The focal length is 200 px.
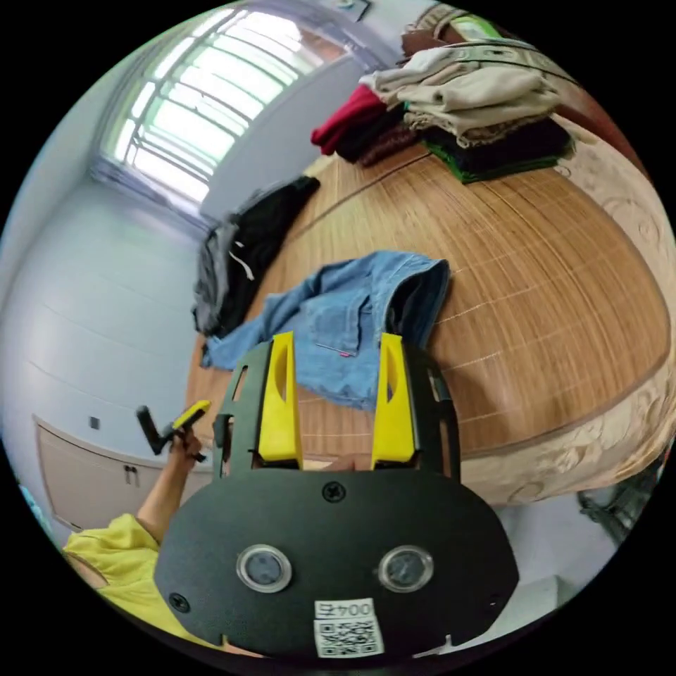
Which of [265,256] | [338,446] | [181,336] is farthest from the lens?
[181,336]

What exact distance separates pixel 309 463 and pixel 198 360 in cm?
108.0

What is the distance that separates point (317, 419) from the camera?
1.062 ft

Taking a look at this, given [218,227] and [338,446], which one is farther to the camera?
[218,227]

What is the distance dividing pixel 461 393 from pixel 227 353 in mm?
737

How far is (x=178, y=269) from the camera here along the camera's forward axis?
5.100 ft

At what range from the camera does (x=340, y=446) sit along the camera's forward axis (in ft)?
0.908

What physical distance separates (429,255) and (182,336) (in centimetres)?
207.5

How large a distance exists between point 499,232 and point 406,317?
8.30 inches

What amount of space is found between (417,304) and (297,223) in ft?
2.136

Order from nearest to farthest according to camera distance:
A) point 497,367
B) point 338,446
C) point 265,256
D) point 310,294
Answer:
point 497,367 < point 338,446 < point 310,294 < point 265,256

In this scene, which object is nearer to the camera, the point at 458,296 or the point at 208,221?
the point at 458,296

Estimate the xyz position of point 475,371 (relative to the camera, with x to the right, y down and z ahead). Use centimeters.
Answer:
(15.6, 3.1, 19.4)

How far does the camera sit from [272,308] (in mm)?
455

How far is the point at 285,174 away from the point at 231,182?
1.894 ft

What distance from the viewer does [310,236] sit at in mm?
569

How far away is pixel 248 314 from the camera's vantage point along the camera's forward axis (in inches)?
27.04

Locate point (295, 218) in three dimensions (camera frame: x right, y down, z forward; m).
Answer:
(-0.186, -0.520, 0.709)

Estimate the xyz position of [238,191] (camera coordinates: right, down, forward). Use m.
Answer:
(-1.030, -1.544, 1.476)

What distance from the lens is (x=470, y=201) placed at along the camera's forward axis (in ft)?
0.845

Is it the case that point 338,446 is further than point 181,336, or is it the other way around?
point 181,336

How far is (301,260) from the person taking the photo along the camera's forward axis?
0.548 meters

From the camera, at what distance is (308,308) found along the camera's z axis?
407mm
